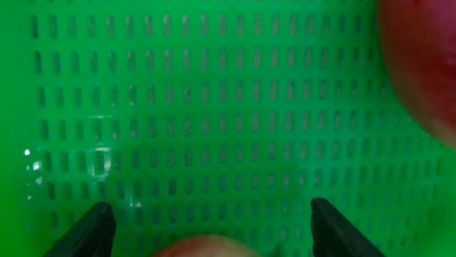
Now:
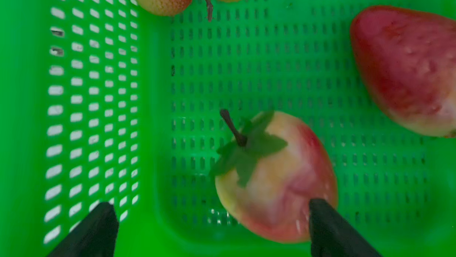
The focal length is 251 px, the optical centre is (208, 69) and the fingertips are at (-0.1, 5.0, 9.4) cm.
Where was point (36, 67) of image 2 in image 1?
out of view
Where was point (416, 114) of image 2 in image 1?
out of view
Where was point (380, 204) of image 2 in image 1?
[373, 229]
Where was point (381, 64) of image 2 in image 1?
[443, 37]
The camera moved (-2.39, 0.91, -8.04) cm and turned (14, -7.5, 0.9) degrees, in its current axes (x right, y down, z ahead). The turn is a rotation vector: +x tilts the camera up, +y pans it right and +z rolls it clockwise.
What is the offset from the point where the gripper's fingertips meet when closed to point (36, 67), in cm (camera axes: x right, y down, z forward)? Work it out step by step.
Same point in image 1: out of view, so can't triangulate
Depth by eye ≈ 9.1 cm
Right of the camera = (x - centre x) × depth / focal length = (36 - 208) × 9.1 / 251 = -6.2 cm
Down from the camera = (y - centre y) × depth / focal length = (67 - 69) × 9.1 / 251 = -0.1 cm
From the fingertips = (right, down, depth) - fingertips = (-6.2, -0.1, 9.1) - (-0.1, 5.0, 9.4) = (-6.1, -5.1, -0.3) cm
If I closed now, would that point be between the fingertips? no
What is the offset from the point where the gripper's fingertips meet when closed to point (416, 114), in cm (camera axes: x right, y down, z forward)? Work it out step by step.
Same point in image 1: out of view, so can't triangulate
Depth by eye ≈ 13.1 cm
Right of the camera ≈ 10.9 cm
Down from the camera ≈ 2.2 cm
From the fingertips = (right, down, depth) - fingertips = (10.9, 2.2, 13.1) - (-0.1, 5.0, 9.4) = (11.0, -2.8, 3.7) cm
If I closed now, would that point be between the fingertips? no
